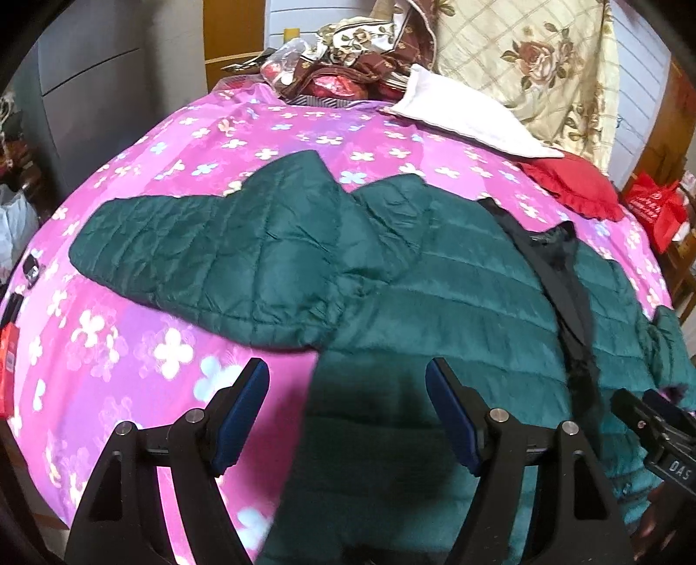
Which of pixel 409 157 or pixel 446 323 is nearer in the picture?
pixel 446 323

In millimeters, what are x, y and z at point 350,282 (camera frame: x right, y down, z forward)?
(2, -6, 187)

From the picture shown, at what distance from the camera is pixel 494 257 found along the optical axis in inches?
9.46

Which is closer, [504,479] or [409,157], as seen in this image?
[504,479]

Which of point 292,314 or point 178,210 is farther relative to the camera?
point 178,210

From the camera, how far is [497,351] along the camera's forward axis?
0.583ft

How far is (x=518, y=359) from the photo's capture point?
175mm

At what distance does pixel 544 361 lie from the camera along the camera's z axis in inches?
6.94

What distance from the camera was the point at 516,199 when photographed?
380 millimetres

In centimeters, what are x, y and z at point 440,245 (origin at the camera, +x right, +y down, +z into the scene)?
(8.7, -4.3, 23.9)

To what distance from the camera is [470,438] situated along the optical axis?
66 millimetres

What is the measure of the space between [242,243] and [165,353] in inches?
4.49

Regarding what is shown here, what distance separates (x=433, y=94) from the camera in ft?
1.661

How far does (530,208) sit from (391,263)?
35.1 cm

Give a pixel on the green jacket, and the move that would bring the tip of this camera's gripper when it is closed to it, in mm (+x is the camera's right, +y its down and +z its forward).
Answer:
[457,304], offset (86, -24, 68)

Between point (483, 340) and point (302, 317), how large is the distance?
134 mm

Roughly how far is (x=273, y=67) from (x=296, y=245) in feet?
2.782

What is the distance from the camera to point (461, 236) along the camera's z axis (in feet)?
0.822
